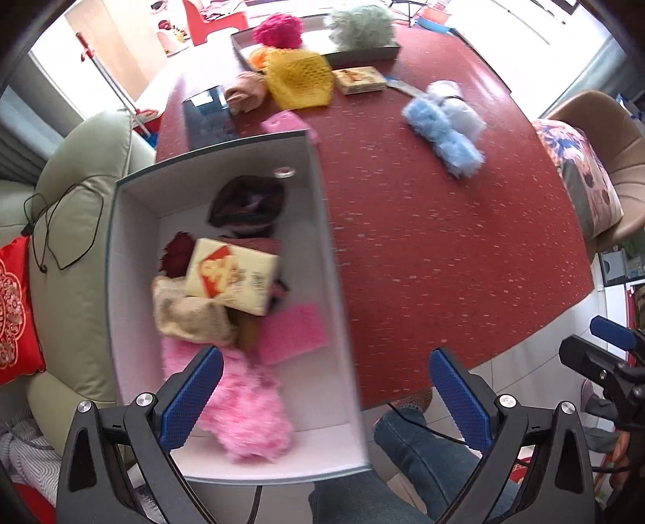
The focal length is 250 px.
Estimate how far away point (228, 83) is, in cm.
31.6
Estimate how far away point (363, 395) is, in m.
0.250
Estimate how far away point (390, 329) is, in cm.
26.4
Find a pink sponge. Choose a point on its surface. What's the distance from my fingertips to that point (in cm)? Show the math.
Where the fingertips would meet: pixel (324, 340), depth ≈ 13.1 cm
Pink sponge: pixel (294, 331), depth ≈ 23.6 cm
Ahead = object depth - fingertip depth = 23.6 - 13.1 = 10.5 cm
Right of the fingertips ≈ -2.9 cm
Down from the fingertips ≈ 2.0 cm
Distance = √(ahead² + right² + down²) = √(10.5² + (-2.9)² + 2.0²) = 11.1 cm
